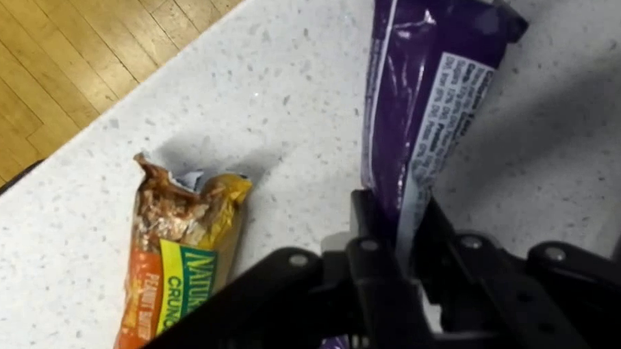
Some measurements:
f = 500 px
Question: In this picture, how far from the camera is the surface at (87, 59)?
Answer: 1.040 m from the camera.

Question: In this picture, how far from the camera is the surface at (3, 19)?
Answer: 1.013 m from the camera.

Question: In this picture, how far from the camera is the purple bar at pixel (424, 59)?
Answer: 0.126 m from the camera.

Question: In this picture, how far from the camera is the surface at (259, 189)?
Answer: 0.215 m from the camera.

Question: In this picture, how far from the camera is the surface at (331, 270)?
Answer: 0.126 m from the camera.

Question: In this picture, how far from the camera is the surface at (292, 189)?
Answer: 0.215 m from the camera.

